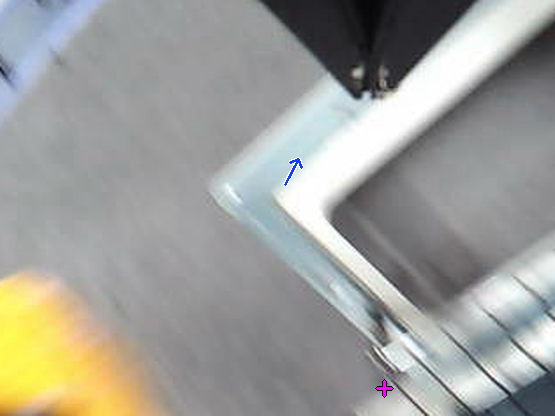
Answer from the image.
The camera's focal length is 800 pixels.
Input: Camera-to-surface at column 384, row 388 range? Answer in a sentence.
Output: The z-distance from the camera to the surface at column 384, row 388 is 50.1 centimetres.
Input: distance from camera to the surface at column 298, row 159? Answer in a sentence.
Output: The depth of the surface at column 298, row 159 is 39.0 centimetres.
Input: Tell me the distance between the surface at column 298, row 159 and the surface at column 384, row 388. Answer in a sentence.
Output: The distance from the surface at column 298, row 159 to the surface at column 384, row 388 is 18.7 centimetres.
